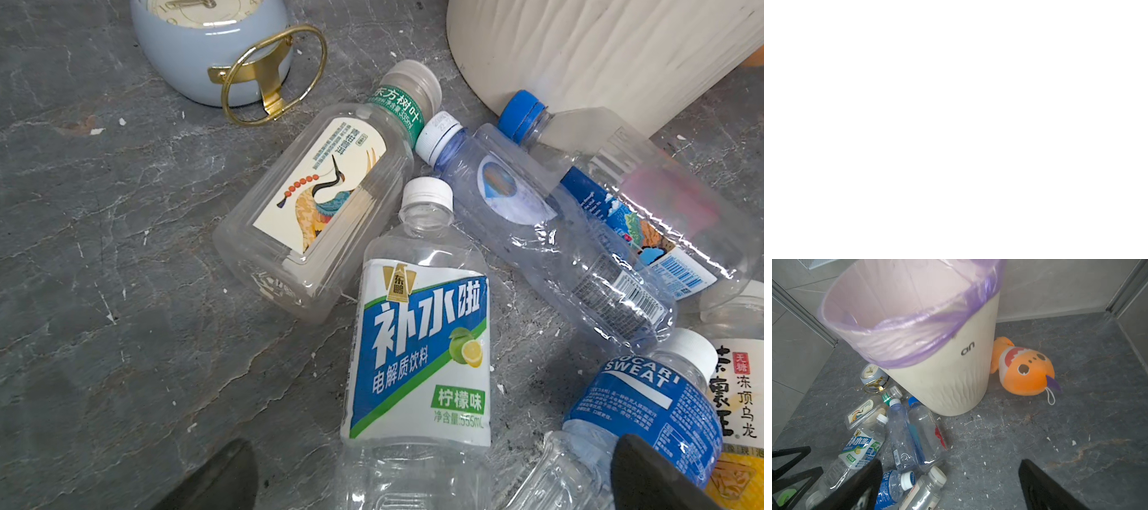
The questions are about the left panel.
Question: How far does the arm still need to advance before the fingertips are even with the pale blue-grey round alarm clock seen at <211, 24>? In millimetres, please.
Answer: 186 mm

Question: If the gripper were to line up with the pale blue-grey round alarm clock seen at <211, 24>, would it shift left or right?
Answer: Left

